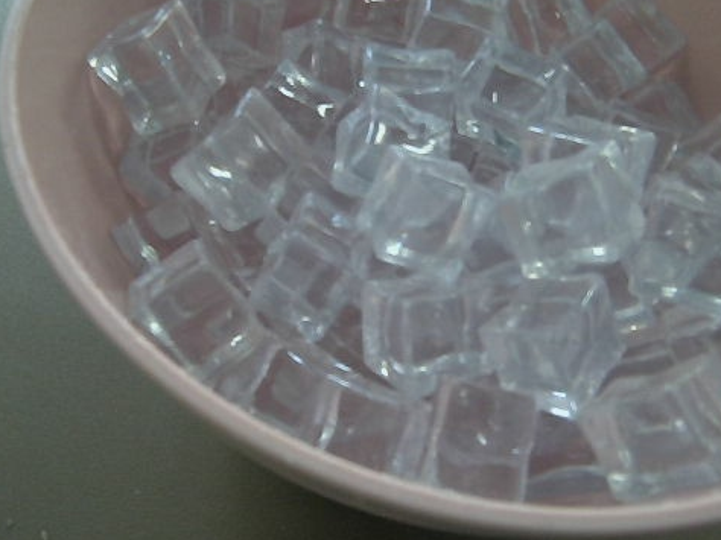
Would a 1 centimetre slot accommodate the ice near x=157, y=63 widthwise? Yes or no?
No

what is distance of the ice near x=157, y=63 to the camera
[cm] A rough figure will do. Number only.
17

